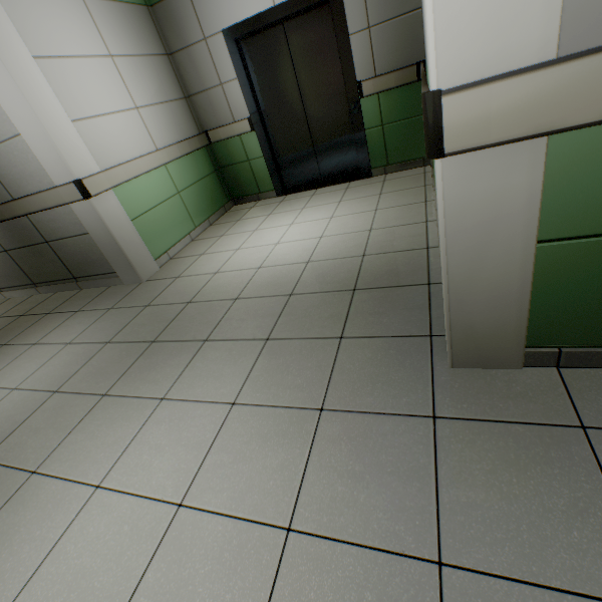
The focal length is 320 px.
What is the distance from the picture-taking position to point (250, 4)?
370 centimetres

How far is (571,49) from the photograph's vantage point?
0.79 metres

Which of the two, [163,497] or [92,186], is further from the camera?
[92,186]

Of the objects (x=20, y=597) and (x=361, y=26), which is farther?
(x=361, y=26)

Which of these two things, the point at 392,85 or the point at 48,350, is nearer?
the point at 48,350

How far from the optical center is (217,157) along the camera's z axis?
4945 millimetres

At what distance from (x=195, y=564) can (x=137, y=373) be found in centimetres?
136

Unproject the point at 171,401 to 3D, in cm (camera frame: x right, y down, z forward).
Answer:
(-75, 58, 189)

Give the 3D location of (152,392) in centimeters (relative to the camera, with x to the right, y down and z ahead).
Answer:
(-91, 56, 201)

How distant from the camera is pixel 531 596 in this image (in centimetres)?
86

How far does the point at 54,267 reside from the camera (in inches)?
156

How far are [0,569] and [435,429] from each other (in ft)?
6.15

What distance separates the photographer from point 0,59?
2527 mm

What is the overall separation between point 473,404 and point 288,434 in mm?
810

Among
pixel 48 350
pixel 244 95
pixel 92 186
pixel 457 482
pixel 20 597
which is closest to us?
pixel 457 482

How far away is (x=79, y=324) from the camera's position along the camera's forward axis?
3176 mm

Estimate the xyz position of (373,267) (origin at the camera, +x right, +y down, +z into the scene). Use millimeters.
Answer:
(565, -261, 2462)

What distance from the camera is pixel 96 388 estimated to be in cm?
221

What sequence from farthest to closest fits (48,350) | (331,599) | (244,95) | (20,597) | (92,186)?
1. (244,95)
2. (92,186)
3. (48,350)
4. (20,597)
5. (331,599)

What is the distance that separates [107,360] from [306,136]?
3758 mm

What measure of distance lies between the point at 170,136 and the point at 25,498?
400cm

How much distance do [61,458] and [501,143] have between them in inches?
96.3

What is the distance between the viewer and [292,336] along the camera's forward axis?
81.0 inches
